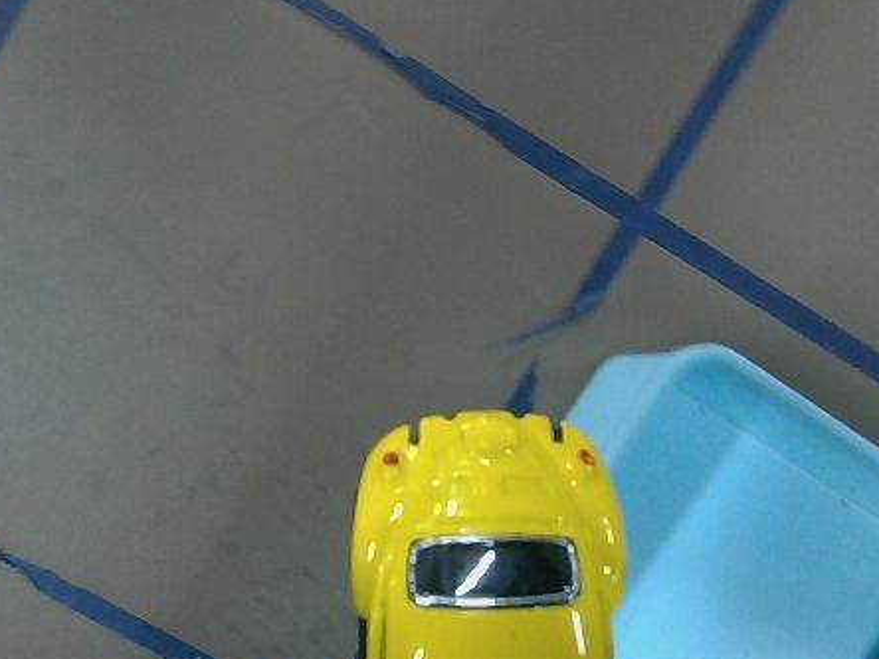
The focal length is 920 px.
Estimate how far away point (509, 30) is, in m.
0.334
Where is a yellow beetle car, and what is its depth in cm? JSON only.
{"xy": [488, 521], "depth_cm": 15.1}
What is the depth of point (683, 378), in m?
0.344
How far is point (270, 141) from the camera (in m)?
0.338
